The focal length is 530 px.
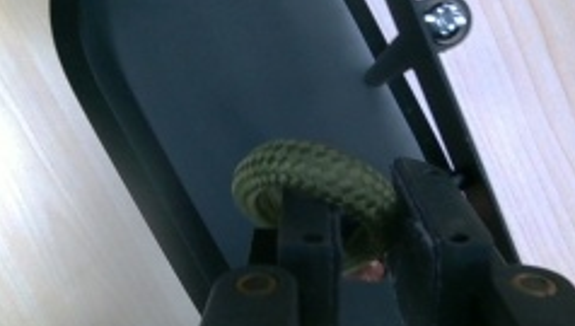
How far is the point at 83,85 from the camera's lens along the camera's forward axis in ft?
0.99

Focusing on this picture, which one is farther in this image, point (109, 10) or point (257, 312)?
point (109, 10)

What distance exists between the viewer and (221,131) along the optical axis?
0.30 metres

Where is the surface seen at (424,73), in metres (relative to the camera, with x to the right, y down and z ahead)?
(0.030, -0.020, 0.114)

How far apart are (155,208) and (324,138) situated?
0.347 ft

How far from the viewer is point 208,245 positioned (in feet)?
1.01

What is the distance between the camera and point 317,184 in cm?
9.3

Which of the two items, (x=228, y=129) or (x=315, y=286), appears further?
(x=228, y=129)

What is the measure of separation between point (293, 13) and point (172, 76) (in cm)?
7.6

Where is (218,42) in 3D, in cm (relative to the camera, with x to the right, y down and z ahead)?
(-3.7, -6.7, 29.3)

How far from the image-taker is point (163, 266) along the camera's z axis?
31.3 cm

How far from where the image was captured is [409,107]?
0.931 ft

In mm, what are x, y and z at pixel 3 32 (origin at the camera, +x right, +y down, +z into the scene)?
(-160, -74, 305)

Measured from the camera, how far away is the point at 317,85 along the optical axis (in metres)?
0.29

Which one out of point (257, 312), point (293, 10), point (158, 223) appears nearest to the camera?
point (257, 312)

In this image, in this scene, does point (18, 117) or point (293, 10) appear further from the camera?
point (18, 117)

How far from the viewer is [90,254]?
31.7 centimetres

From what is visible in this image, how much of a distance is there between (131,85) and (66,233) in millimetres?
96

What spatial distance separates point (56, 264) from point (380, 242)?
0.904 feet

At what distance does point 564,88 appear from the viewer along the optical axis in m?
0.28

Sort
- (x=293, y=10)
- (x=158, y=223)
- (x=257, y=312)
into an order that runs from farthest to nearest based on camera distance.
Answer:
(x=158, y=223) → (x=293, y=10) → (x=257, y=312)

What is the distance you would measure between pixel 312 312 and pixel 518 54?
25.3cm

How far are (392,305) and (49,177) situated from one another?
0.699 feet
